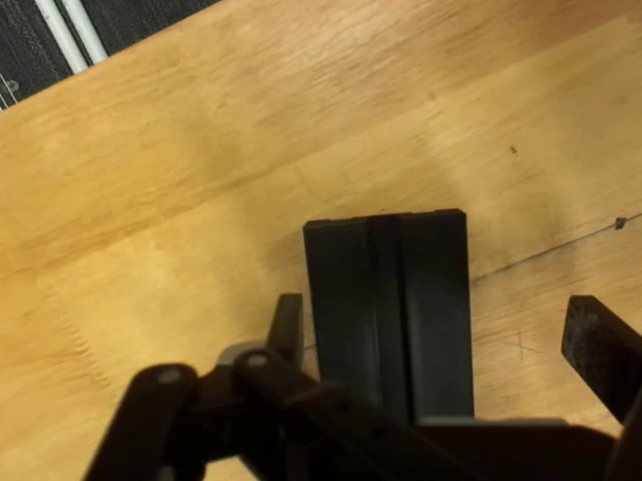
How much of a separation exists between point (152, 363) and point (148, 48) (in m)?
0.134

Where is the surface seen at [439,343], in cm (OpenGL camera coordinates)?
(4.5, -3.9, -18.3)

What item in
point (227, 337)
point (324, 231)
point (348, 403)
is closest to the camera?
point (348, 403)

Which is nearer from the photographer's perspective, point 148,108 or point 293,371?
point 293,371

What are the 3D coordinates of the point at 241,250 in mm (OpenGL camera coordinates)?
(-34, -4, -209)

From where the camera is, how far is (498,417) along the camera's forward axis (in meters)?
0.215

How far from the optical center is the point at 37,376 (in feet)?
0.763

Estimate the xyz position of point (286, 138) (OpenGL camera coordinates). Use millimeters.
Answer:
(-14, 41, -196)

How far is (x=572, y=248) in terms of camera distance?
0.643ft

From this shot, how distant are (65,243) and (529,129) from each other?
197 mm

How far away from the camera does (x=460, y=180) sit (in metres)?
0.194

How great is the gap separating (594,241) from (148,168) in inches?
7.26

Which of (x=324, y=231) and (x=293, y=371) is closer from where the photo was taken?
(x=293, y=371)

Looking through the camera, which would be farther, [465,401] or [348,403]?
[465,401]

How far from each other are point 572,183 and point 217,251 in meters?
0.147

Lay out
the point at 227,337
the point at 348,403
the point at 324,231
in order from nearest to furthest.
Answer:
the point at 348,403 < the point at 324,231 < the point at 227,337

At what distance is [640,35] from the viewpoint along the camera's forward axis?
6.98 inches

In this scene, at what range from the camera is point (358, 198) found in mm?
199

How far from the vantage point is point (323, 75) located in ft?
0.623

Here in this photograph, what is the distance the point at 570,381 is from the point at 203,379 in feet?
0.549

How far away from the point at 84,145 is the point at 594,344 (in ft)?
0.655

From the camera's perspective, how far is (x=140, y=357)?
225 mm

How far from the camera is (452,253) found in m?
0.178
